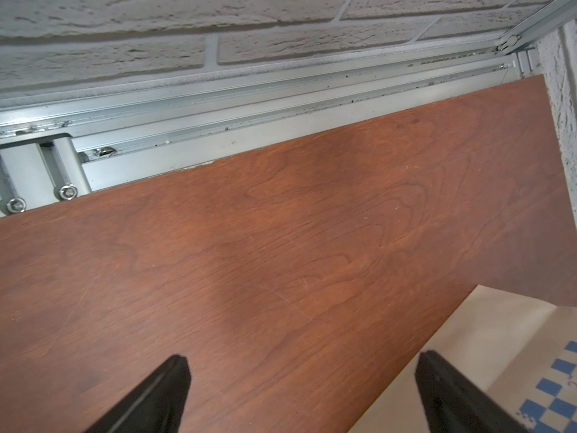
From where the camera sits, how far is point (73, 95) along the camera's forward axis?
196 millimetres

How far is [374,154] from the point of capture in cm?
25.0

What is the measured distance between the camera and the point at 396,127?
26.2cm

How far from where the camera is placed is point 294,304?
21.2cm

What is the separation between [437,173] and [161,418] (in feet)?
1.028

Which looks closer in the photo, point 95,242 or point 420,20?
point 95,242

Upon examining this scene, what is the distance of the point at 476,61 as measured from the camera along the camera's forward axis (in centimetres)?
33.8

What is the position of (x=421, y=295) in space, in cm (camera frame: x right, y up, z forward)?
(14.8, -8.2, 25.7)

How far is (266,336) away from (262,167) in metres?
0.134

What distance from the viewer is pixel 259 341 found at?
0.661 feet

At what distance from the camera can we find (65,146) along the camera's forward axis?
18.9 centimetres

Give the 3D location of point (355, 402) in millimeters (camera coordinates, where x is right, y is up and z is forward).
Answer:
(65, -168, 224)

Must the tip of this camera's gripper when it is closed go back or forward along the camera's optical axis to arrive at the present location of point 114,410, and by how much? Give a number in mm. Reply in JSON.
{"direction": "back", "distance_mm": 28}

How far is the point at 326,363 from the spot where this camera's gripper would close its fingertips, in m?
0.147

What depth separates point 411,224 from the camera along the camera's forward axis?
0.849 feet

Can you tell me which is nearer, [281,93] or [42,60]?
[42,60]

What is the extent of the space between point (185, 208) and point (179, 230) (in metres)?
0.016

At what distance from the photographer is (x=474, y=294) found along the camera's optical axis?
278 mm

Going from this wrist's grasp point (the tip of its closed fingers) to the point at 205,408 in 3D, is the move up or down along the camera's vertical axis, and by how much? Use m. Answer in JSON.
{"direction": "down", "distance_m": 0.085}

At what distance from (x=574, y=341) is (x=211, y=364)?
298 mm

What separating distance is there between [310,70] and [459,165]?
0.212 metres

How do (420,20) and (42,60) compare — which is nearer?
(42,60)

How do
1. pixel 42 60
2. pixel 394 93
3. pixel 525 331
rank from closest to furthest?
pixel 42 60 < pixel 525 331 < pixel 394 93

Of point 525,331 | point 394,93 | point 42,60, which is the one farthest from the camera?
point 394,93

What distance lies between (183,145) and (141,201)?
0.057 m

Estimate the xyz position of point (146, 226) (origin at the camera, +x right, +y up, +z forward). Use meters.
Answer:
(-0.102, -0.007, 0.184)

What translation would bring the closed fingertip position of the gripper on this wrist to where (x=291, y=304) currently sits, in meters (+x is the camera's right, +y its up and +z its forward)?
(-0.003, -0.020, 0.118)
